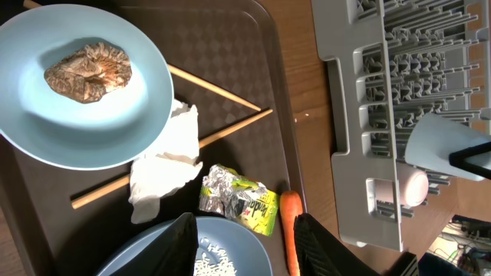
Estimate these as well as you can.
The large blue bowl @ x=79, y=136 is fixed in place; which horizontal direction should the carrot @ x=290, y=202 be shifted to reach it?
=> left
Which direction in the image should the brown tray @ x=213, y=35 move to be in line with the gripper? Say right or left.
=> right
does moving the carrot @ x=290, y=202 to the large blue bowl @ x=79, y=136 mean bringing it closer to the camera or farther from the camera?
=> closer
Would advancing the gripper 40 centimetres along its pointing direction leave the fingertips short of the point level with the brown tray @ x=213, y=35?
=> no
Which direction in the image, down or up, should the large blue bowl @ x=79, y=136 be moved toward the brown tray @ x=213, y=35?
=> up
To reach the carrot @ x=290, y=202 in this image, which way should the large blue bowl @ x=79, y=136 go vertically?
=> down
